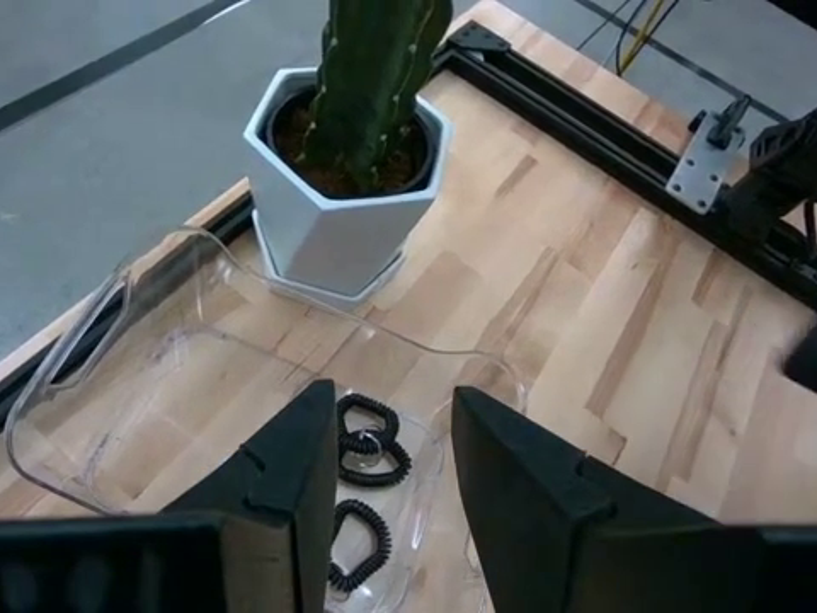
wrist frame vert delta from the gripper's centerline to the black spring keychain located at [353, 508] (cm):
down: 20
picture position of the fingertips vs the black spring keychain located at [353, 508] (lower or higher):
higher
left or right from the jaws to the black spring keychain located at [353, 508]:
left
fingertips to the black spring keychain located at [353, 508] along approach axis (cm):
22
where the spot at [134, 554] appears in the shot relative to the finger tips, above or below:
below
